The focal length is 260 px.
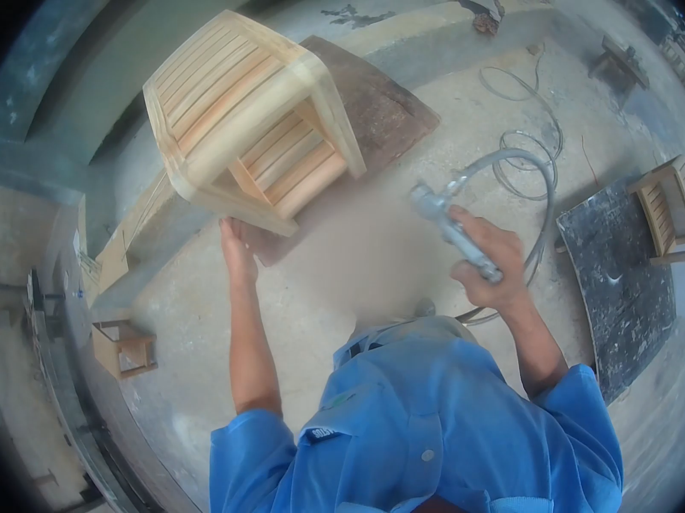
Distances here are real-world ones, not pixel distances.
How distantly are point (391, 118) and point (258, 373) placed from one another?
78.7 cm

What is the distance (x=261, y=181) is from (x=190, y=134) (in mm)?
323

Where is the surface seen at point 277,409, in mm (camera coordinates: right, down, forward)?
(-104, 234, 347)

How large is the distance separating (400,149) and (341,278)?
0.83 metres

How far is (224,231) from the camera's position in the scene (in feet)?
1.46

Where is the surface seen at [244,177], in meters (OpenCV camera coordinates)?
(-0.274, -0.220, 0.674)

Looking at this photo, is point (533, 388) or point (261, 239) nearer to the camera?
point (533, 388)

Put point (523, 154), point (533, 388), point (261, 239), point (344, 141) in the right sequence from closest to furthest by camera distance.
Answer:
1. point (523, 154)
2. point (533, 388)
3. point (344, 141)
4. point (261, 239)

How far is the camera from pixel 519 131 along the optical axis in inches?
49.26

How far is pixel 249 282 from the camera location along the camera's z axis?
43.4 cm

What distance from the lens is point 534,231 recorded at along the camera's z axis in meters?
1.17

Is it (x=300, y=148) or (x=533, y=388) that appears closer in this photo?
(x=533, y=388)

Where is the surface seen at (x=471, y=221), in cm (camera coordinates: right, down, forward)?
(11.9, -3.3, 22.2)

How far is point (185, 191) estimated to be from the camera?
1.149ft

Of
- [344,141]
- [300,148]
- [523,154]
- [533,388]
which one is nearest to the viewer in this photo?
[523,154]

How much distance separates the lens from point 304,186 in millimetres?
642

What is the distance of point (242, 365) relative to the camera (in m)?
0.36

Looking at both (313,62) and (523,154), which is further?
(313,62)

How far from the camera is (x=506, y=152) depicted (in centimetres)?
22.2

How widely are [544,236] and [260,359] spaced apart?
1.568ft

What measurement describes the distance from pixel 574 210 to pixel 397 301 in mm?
1091

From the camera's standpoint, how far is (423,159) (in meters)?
1.35

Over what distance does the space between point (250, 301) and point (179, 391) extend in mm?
2101
